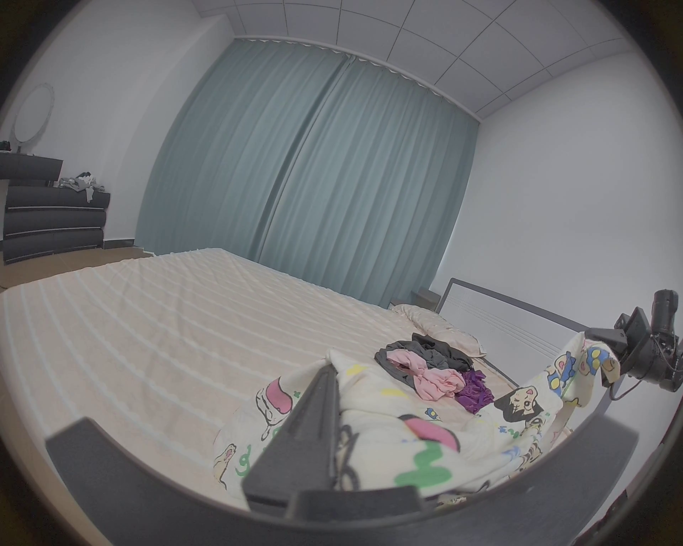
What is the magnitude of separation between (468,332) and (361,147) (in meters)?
1.82

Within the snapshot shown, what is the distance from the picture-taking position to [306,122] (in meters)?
1.42

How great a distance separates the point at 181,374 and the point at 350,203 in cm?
162.0

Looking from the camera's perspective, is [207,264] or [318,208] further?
[318,208]

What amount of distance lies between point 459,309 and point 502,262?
503mm

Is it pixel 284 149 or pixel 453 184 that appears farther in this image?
pixel 453 184

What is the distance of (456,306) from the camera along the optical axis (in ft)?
4.53

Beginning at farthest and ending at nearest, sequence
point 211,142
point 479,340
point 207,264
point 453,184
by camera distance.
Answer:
point 453,184 > point 211,142 > point 479,340 > point 207,264

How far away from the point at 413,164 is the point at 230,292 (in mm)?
1894

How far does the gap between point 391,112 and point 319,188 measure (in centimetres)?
114.8

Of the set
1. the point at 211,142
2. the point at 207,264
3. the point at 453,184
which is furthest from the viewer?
the point at 453,184

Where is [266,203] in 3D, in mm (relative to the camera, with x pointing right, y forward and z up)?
(-656, 1510, 615)

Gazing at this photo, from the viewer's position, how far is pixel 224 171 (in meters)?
1.41

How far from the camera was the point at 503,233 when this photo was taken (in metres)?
1.13

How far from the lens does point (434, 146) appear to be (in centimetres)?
159.3

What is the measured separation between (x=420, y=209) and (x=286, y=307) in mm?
1591

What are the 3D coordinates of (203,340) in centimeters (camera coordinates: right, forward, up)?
(-35.2, 39.1, -17.2)

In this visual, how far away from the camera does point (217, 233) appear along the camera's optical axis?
4.907ft

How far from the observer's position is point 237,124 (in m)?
1.34

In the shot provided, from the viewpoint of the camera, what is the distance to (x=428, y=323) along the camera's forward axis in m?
1.12

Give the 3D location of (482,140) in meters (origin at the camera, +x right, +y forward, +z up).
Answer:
(1.661, 1.514, 1.541)

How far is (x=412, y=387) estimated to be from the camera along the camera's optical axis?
528mm
